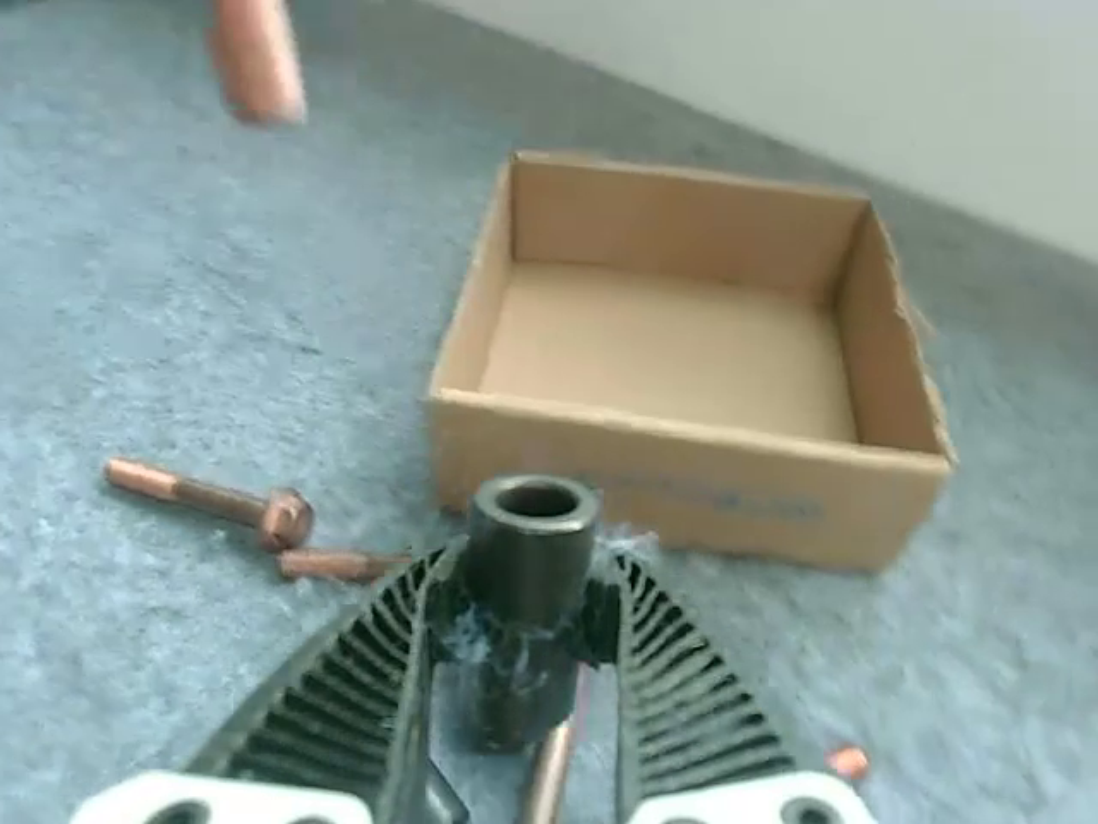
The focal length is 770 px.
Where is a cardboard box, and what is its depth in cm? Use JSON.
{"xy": [688, 342], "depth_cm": 33.2}
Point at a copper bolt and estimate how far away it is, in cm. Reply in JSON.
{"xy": [283, 515], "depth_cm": 24.5}
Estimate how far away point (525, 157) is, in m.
0.33
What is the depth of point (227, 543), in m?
0.26
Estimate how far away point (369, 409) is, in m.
0.30
